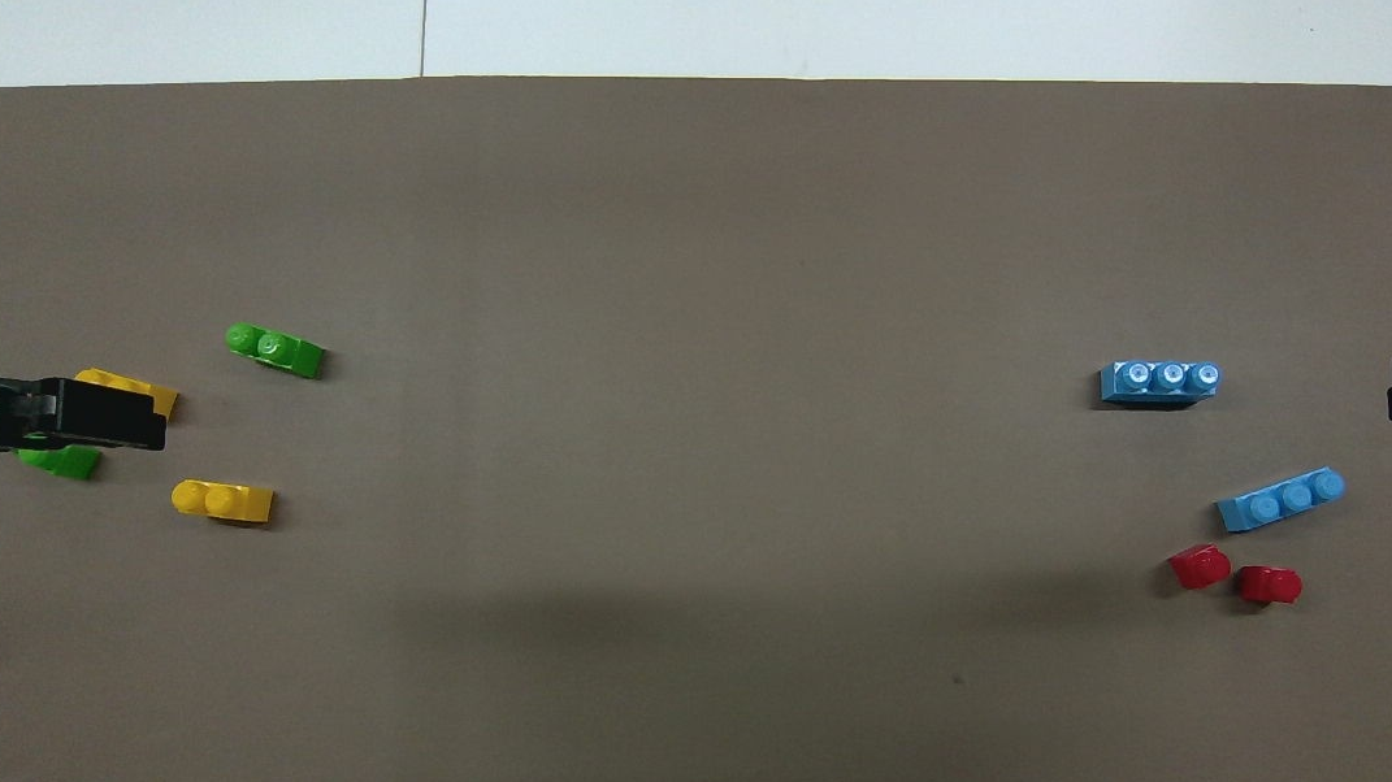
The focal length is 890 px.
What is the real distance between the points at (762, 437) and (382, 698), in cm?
42.6
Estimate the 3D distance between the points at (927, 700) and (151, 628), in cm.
73.5
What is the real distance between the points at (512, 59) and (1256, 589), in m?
0.891
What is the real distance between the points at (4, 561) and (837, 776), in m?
0.814
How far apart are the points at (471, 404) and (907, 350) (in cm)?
42.8
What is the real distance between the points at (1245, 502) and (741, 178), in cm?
56.9
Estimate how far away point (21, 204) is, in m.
0.887
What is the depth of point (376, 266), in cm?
87.9
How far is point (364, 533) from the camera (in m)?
0.844
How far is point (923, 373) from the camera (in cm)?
86.9
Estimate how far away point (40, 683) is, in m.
0.838
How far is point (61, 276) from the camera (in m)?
0.884
